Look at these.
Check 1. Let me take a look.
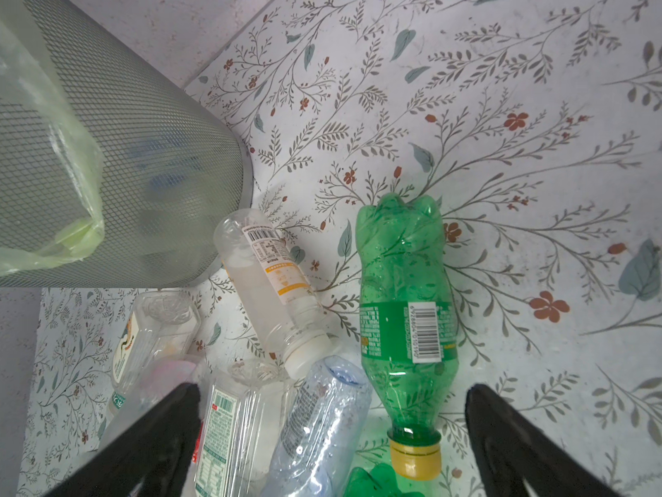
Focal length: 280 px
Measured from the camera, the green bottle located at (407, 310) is 162 millimeters away.
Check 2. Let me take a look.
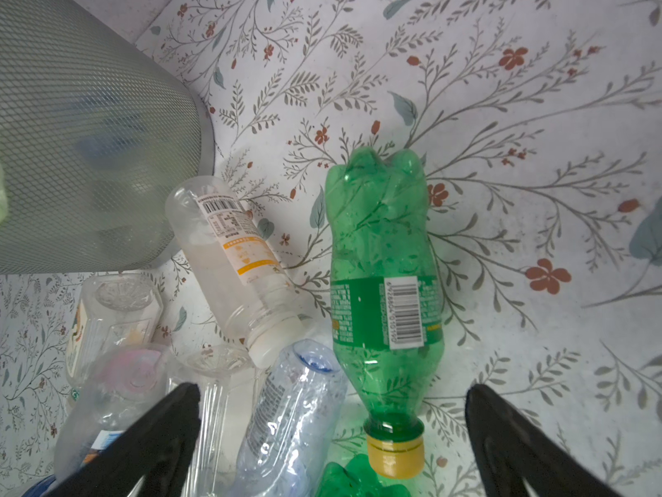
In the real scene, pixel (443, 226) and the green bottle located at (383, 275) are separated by 70 millimeters, point to point.
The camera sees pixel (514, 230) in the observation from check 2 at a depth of 161 millimeters.
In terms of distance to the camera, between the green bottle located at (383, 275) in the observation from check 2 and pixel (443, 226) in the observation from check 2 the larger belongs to pixel (443, 226) in the observation from check 2.
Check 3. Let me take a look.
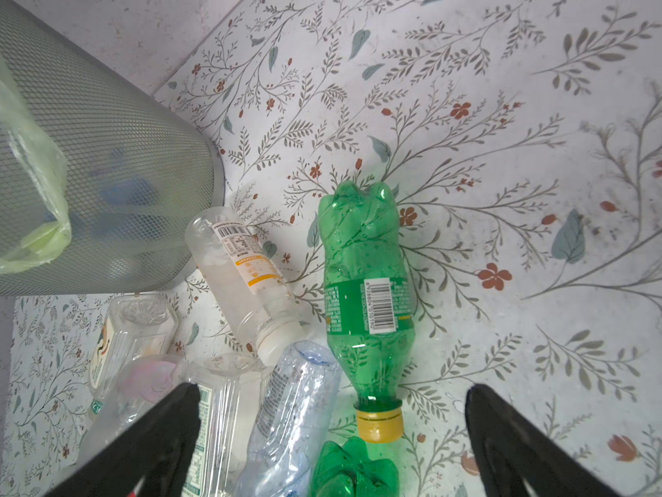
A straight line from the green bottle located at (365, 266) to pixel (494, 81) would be 173 millimeters long.
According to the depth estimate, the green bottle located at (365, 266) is 180 millimeters from the camera.
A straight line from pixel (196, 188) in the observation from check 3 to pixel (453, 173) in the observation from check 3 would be 263 millimeters long.
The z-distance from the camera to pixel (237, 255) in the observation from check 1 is 248 millimeters.
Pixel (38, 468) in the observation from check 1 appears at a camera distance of 478 millimeters.
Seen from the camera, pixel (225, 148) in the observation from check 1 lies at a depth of 310 millimeters.
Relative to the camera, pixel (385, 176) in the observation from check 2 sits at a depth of 147 millimeters.
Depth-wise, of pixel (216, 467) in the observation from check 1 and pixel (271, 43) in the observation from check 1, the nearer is pixel (216, 467) in the observation from check 1.
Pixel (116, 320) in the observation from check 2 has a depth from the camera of 253 millimeters.
